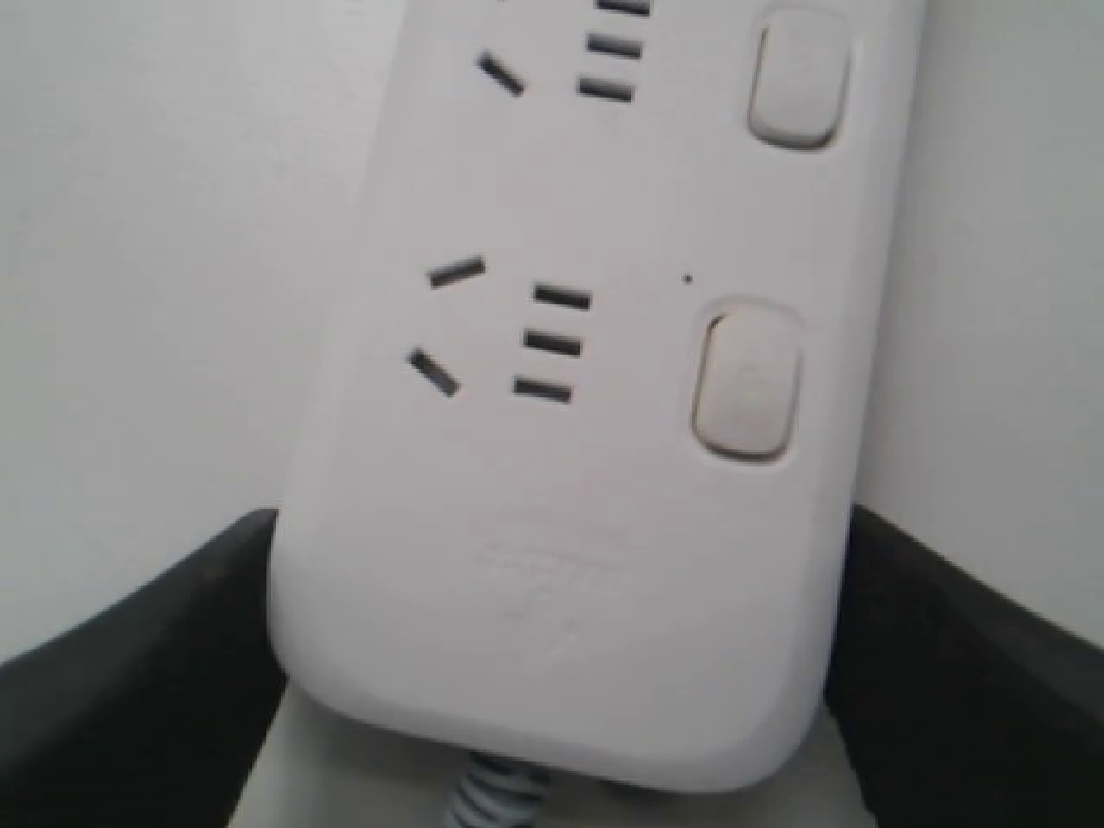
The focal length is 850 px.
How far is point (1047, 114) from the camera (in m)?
0.143
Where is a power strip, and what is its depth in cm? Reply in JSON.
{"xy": [561, 530], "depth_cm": 9.9}
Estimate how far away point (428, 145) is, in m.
0.110
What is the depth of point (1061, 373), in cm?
13.6
